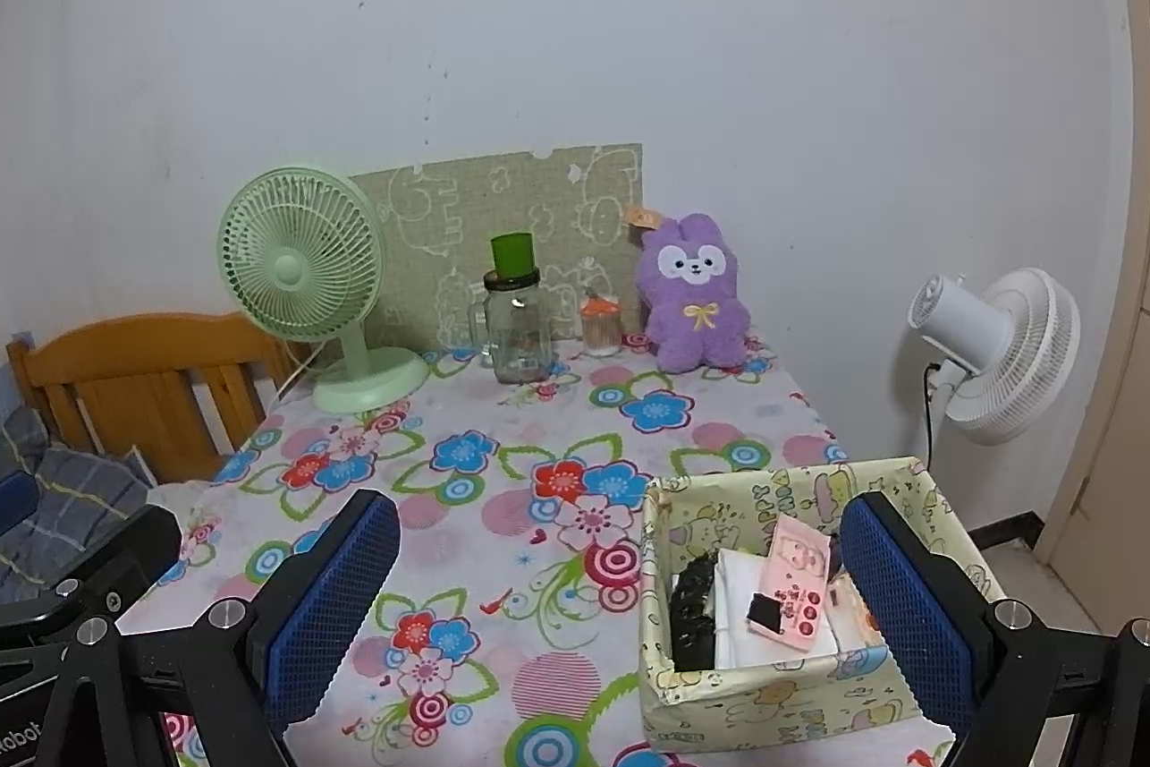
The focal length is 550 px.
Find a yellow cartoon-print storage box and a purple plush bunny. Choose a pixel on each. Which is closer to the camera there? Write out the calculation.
Yellow cartoon-print storage box: at (739, 704), depth ≈ 21.7 cm
Purple plush bunny: at (692, 294), depth ≈ 69.9 cm
Compare the depths: 21.7 < 69.9
Closer to the camera: yellow cartoon-print storage box
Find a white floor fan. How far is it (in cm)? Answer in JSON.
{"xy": [1003, 355], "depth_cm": 66.7}
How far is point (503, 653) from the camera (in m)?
0.330
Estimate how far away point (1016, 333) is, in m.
0.658
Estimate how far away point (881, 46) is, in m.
0.688
